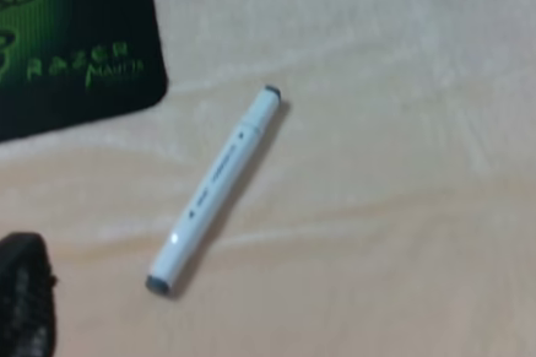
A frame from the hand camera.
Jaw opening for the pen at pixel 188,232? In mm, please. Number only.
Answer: 17
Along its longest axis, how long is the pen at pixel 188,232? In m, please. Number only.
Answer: 0.149
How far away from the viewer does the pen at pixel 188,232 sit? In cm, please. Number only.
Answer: 41.5
